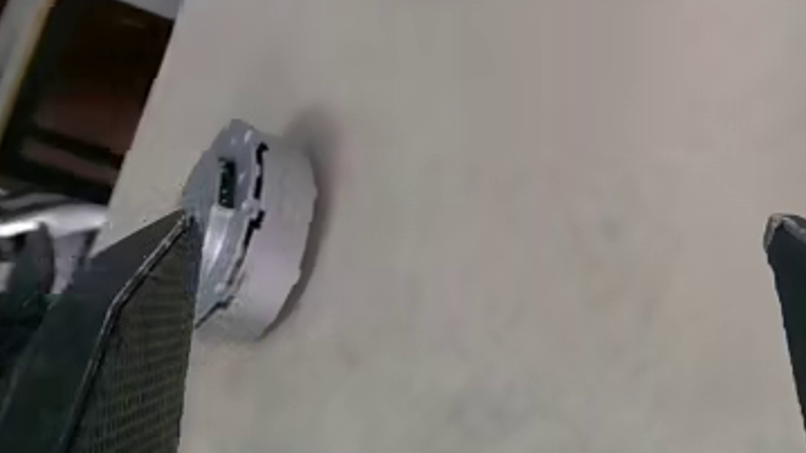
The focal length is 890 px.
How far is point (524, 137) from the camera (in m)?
0.25
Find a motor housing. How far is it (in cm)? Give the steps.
Pixel: (275, 225)
Endpoints: (220, 337), (263, 133)
Size in pixels = sqrt((263 - 220)^2 + (337 - 133)^2) = 208 px
True size: about 8.0 cm
Distance from the camera = focal length * true size / size in pixels = 890 * 8.0 / 208 = 34.2 cm
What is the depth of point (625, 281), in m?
0.20
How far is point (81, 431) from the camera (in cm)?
6.8
